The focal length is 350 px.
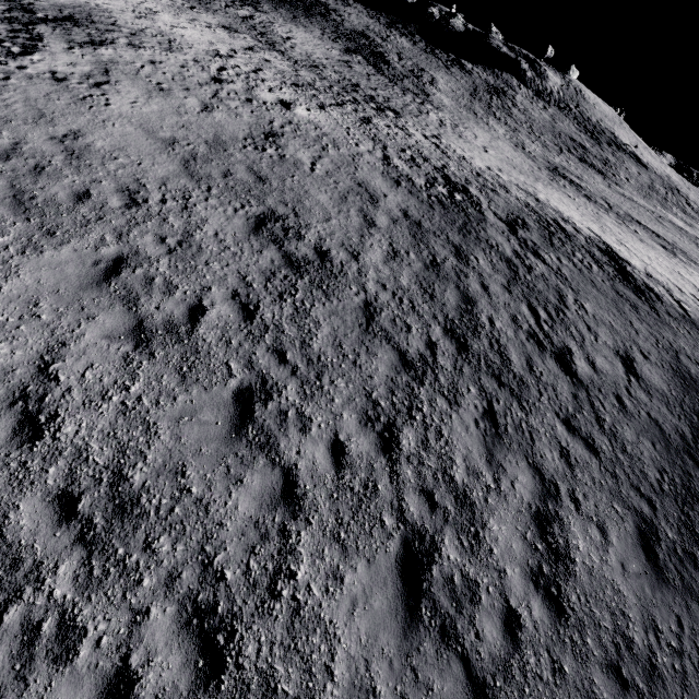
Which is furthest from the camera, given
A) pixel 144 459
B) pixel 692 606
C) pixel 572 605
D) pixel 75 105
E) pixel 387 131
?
pixel 387 131

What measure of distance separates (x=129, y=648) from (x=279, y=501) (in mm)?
2449

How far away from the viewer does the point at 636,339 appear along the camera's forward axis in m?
13.1

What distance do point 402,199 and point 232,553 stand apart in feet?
44.4

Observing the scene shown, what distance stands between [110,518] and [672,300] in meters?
23.3

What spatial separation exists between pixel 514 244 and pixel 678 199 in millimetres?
60944

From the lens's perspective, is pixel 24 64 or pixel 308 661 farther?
pixel 24 64

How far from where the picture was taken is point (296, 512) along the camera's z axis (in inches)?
230

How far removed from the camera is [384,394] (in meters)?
7.85

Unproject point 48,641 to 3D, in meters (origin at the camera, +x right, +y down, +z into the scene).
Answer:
(-3.54, 3.44, 4.12)

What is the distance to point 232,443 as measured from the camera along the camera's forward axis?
6.12 m

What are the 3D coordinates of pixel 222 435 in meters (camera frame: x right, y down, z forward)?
(-2.24, 1.51, 6.14)

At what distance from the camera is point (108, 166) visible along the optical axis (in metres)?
9.09

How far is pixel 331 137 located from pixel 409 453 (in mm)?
15029

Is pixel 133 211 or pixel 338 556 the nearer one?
pixel 338 556

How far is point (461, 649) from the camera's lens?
549 cm

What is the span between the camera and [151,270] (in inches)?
301

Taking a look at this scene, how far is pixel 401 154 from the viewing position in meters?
18.4

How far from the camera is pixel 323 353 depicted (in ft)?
26.1

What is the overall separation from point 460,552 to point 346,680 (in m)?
2.72

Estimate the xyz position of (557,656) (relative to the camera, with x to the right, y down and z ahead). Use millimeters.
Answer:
(3486, 5151, 5855)

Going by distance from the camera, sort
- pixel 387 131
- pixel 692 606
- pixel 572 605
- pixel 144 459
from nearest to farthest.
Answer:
pixel 144 459, pixel 572 605, pixel 692 606, pixel 387 131

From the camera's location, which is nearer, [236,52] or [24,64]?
[24,64]
